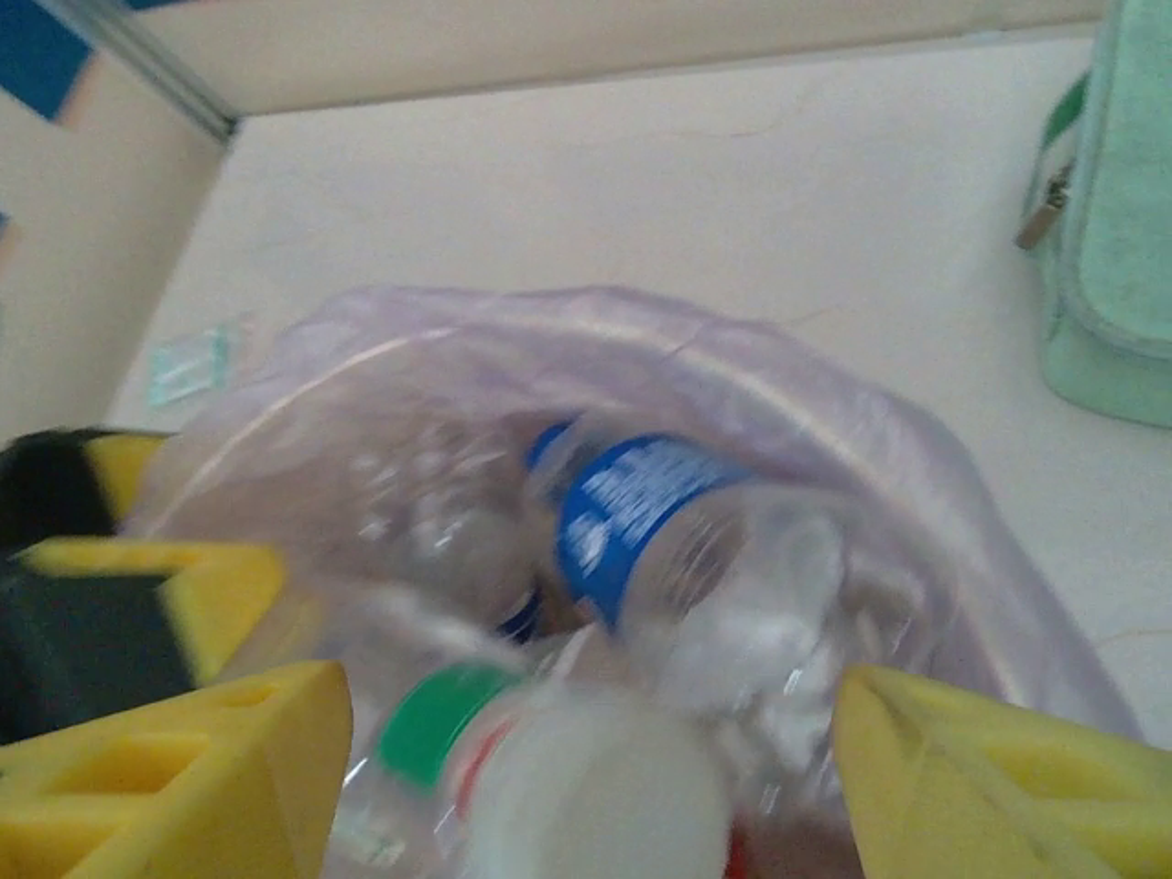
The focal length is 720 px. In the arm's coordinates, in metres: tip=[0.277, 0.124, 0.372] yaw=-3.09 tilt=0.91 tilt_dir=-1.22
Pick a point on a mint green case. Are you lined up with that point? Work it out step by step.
Mint green case: pixel (1105, 255)
Spot straight below the gripper: (813, 726)
Error right in the picture ~ 0.168 m
Error up in the picture ~ 0.211 m
Picture right, in the arm's axes = (cos(yaw), sin(yaw)) = (cos(-3.09), sin(-3.09)) = (-0.999, -0.052)
Picture up, in the arm's axes = (-sin(yaw), cos(yaw)) = (0.052, -0.999)
Move = error right * picture right + error up * picture up = 0.168 * (-0.999, -0.052) + 0.211 * (0.052, -0.999) = (-0.157, -0.220) m
Goal = tip + move = (0.277, 0.124) + (-0.157, -0.220) = (0.120, -0.096) m
Distance to move = sqrt((-0.157)**2 + (-0.220)**2) = 0.270 m
Lined up (within 0.02 m)? 0.270 >= 0.02, so no
